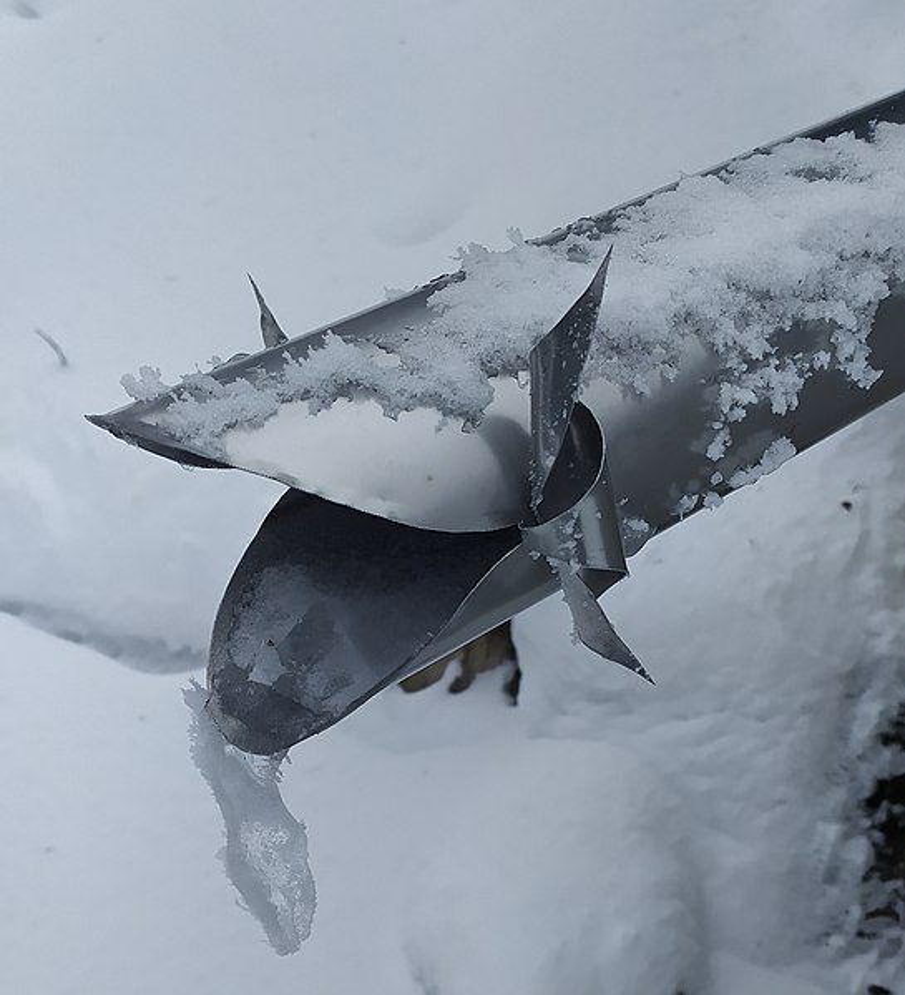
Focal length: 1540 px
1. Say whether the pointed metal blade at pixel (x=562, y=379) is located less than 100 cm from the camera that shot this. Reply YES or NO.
YES
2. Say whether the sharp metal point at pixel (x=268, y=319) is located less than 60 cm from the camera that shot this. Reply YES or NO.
NO
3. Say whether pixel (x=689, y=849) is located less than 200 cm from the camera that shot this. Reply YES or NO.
YES
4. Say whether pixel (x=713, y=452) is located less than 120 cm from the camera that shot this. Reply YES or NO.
YES
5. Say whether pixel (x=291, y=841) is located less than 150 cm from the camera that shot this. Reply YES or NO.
YES
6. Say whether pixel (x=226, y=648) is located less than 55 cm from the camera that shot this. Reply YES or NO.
NO
